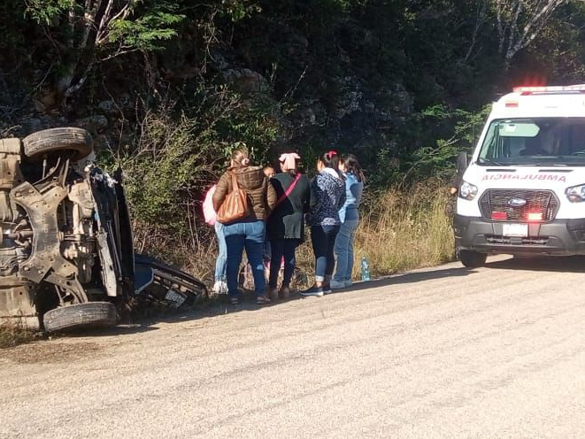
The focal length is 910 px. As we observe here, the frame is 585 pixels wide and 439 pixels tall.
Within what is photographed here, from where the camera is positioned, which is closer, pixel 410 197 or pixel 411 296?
pixel 411 296

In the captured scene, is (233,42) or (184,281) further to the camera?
(233,42)

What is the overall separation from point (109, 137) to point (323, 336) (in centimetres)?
696

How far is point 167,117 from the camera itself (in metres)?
14.0

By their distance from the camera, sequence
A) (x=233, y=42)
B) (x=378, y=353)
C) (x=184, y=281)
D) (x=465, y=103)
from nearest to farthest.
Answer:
(x=378, y=353) → (x=184, y=281) → (x=233, y=42) → (x=465, y=103)

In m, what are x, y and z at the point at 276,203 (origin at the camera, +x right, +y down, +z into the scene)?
(-0.19, -0.19, 10.62)

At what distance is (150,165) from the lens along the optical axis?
13086mm

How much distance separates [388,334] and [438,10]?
1643cm

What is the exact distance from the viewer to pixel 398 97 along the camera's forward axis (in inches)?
816

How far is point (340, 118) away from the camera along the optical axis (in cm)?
1915

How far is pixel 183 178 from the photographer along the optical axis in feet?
42.7

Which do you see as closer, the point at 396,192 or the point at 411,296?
the point at 411,296

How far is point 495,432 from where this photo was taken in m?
5.72

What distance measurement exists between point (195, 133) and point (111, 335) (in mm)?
6581

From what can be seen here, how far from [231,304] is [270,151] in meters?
5.40

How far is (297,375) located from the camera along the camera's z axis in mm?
6989

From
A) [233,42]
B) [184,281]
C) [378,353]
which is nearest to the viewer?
[378,353]

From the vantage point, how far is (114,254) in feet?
28.2

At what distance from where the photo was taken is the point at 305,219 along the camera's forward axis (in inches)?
448

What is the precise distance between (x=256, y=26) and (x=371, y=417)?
12.0 metres

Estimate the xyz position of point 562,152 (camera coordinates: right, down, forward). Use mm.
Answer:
(4008, -993, 13477)

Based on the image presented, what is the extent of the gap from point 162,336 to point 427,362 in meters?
2.56

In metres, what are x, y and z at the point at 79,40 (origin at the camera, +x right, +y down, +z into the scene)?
(-3.21, -2.70, 13.64)
